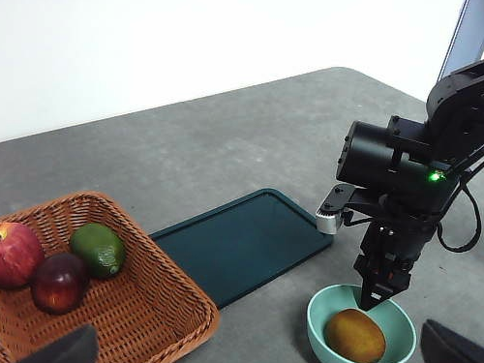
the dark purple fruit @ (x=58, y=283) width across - 5.6 cm
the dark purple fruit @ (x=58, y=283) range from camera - 47.6 cm
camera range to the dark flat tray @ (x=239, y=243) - 64.2 cm
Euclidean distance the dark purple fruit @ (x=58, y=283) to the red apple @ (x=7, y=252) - 6.9 cm
